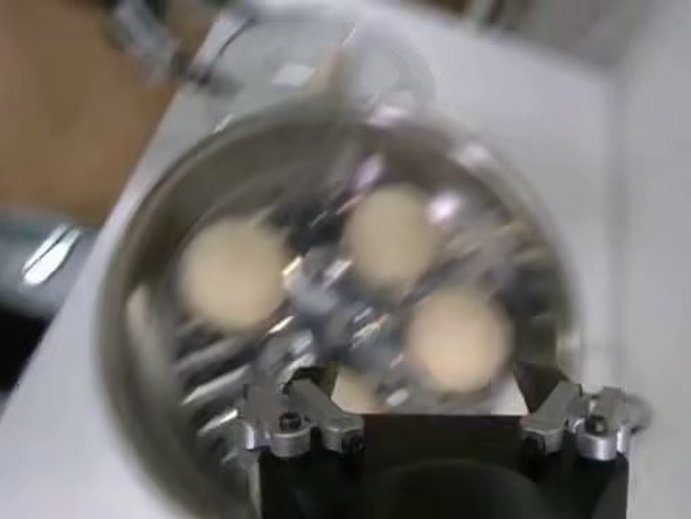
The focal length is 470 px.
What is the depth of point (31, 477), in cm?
39.5
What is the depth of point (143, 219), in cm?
28.2
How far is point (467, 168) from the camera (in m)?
0.365
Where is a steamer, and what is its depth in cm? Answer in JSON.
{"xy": [140, 267], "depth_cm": 29.0}
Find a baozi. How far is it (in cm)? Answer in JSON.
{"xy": [457, 339], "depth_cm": 32.3}
